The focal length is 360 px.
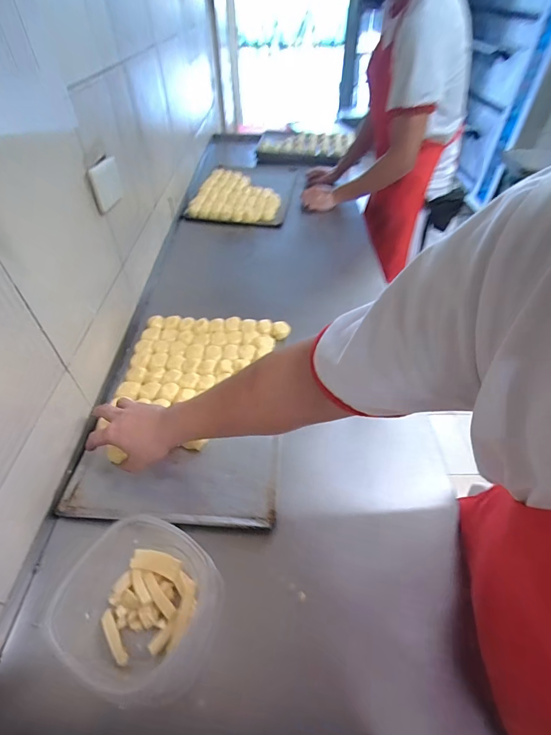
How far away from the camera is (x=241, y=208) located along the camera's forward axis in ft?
4.013

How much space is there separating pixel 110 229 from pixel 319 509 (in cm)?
65.2

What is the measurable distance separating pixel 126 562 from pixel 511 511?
45.6 centimetres

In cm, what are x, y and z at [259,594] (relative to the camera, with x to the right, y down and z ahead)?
(-2.0, 29.2, 45.7)

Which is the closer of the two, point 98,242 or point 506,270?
point 506,270

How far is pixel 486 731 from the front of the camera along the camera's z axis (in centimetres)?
37.9

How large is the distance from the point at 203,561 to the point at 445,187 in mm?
1305

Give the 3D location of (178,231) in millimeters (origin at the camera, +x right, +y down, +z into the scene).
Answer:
(-316, -444, 1161)

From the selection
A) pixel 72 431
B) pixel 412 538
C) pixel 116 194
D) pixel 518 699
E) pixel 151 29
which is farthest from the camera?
pixel 151 29

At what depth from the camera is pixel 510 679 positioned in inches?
13.96

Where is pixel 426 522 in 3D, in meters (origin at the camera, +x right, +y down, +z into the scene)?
(0.228, 0.233, 0.535)

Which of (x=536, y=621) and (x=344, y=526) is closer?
(x=536, y=621)

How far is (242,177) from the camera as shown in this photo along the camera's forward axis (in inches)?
57.63

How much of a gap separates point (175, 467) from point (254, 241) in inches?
32.04

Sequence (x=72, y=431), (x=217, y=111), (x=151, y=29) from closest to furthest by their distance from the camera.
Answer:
(x=72, y=431) → (x=151, y=29) → (x=217, y=111)

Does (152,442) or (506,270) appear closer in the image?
(506,270)

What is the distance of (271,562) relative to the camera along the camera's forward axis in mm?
484

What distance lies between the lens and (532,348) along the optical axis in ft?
0.574

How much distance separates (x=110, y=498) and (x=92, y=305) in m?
0.340

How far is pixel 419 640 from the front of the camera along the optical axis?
1.414ft

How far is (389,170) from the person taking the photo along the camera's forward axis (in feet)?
3.707

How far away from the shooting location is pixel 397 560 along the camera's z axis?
0.498m

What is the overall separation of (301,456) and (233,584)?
0.212 metres
